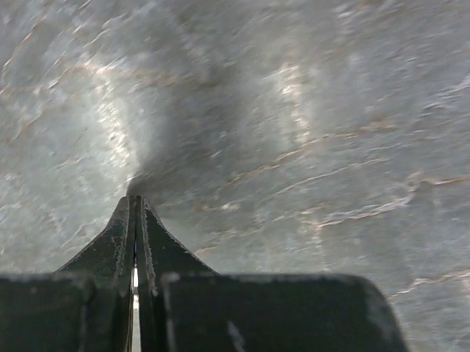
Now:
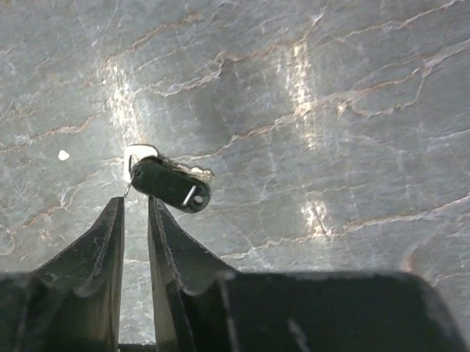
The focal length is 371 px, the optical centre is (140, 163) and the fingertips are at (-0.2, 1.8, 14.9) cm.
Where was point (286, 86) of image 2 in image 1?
out of view
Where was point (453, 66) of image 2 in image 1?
out of view
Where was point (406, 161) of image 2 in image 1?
out of view
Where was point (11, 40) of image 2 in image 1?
[83, 147]
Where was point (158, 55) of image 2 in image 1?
[315, 173]
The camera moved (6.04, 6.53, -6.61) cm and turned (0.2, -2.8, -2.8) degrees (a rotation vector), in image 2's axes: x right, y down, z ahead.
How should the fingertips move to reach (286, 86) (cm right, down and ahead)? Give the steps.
In image 1: out of view, so can't triangulate
Depth by eye ≈ 18.6 cm
Right of the camera = (x - centre x) * depth / focal length = (286 - 140) * 18.6 / 371 = 7.3 cm
Down from the camera = (y - centre y) * depth / focal length = (86 - 163) * 18.6 / 371 = -3.9 cm
Offset = (right, down, depth) - fingertips = (7.3, -3.9, 18.6) - (-0.2, 1.8, 14.9) = (7.5, -5.7, 3.7) cm
Between the fingers? no
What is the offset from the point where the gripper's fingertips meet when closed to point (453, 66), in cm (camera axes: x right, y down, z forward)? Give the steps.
In image 1: out of view, so can't triangulate
Depth by eye ≈ 16.5 cm
Right of the camera ≈ 14.1 cm
Down from the camera ≈ -4.4 cm
Offset = (right, down, depth) - fingertips = (14.1, -4.4, 16.5) - (-0.2, 1.8, 14.9) = (14.3, -6.2, 1.6) cm
Between the fingers? no
